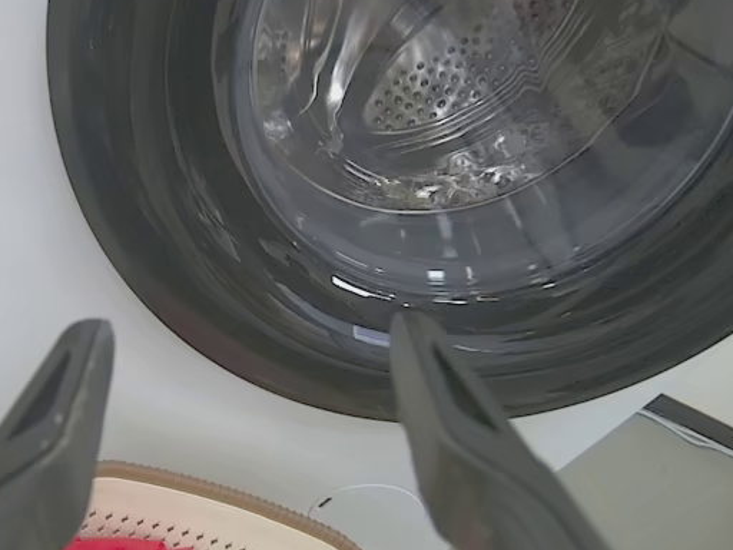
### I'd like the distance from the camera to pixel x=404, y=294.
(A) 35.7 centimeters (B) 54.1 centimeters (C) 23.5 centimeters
B

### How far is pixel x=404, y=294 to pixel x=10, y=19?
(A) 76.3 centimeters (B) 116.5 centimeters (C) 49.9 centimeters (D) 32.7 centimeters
D

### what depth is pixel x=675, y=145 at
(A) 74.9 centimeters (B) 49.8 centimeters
B

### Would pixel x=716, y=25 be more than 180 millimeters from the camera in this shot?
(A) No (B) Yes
B

